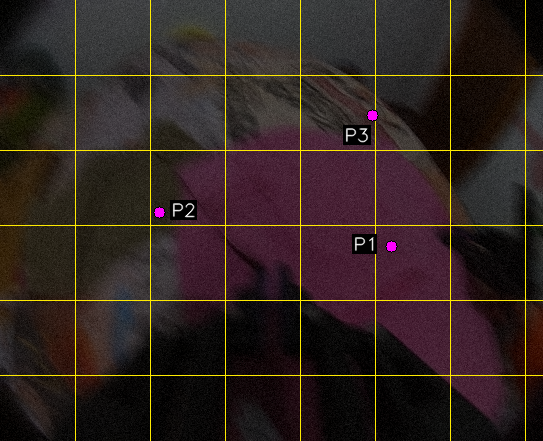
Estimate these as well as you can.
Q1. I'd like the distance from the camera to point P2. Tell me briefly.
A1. Estimated at 0.202 m.

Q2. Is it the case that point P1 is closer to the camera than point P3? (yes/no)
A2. Yes.

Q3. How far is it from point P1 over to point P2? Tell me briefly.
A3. 0.227 m or so.

